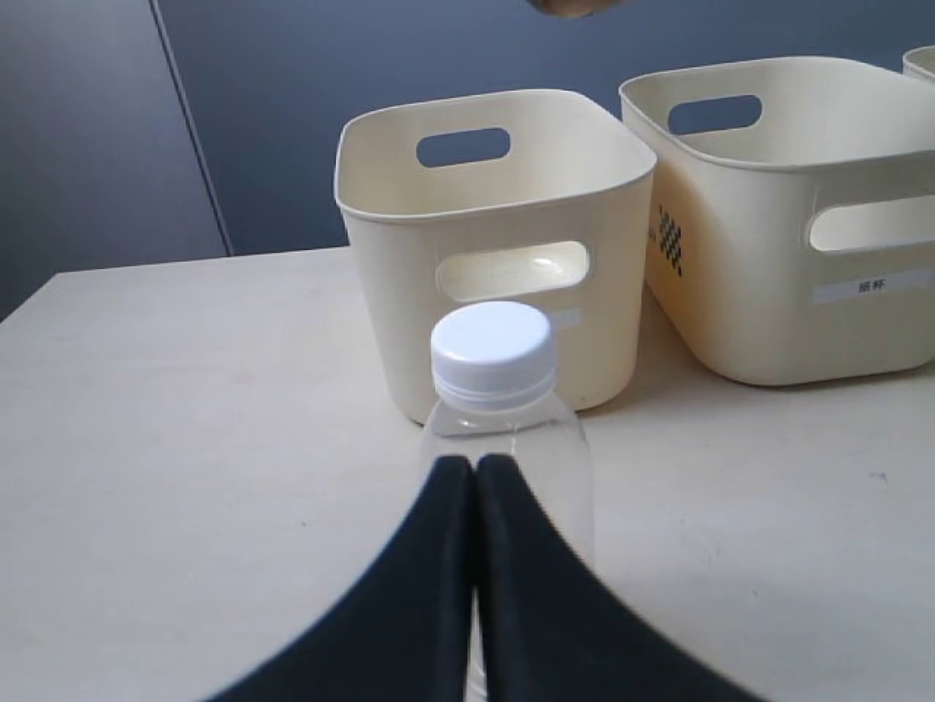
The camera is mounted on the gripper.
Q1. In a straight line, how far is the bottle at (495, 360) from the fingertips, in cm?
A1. My estimate: 9.6cm.

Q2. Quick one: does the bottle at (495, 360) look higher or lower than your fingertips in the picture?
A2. The bottle at (495, 360) is higher in the picture.

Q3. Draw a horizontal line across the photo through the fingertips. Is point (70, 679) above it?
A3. No.

